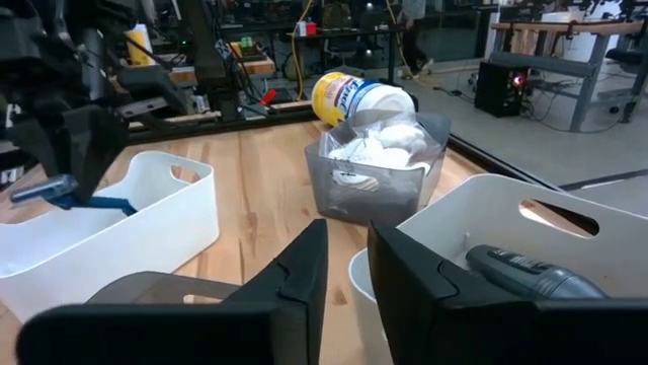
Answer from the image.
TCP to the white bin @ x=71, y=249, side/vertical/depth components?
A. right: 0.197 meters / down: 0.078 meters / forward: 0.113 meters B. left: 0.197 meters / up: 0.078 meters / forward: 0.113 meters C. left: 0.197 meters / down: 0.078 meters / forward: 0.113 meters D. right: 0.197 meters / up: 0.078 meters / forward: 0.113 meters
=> C. left: 0.197 meters / down: 0.078 meters / forward: 0.113 meters
